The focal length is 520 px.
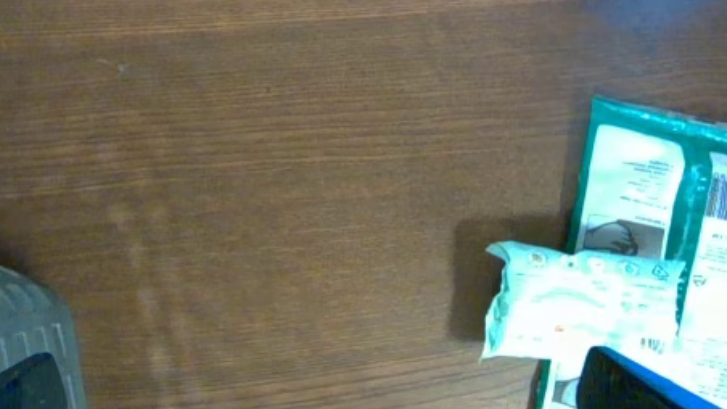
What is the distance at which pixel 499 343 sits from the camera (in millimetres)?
340

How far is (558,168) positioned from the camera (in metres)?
0.381

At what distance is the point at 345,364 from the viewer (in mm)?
354

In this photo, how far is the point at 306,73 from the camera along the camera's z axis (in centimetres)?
36.9

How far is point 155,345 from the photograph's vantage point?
1.123 ft

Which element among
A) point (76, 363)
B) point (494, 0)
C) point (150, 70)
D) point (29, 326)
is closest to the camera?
point (29, 326)

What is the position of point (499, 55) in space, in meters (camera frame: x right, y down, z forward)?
(0.098, -0.108, 0.384)

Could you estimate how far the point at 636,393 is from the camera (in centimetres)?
8.4

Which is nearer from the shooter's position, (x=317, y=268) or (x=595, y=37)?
(x=317, y=268)

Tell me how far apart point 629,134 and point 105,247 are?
370 millimetres

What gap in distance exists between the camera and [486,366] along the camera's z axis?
364 millimetres

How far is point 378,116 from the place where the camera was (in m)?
0.371

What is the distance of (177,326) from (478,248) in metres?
0.212

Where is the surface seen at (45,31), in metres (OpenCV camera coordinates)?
(-0.226, -0.123, 0.352)

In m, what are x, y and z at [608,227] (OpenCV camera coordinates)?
(0.166, 0.016, 0.367)

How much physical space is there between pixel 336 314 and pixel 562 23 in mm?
267

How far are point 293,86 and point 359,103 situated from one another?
0.159ft

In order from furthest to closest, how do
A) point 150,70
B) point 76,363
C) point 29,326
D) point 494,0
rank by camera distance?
point 494,0, point 150,70, point 76,363, point 29,326

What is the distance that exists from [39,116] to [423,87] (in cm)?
27.2

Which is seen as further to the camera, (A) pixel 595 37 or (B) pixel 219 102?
(A) pixel 595 37

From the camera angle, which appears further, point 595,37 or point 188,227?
point 595,37

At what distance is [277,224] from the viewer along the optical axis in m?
0.357

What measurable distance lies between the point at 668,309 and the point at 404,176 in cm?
18.6
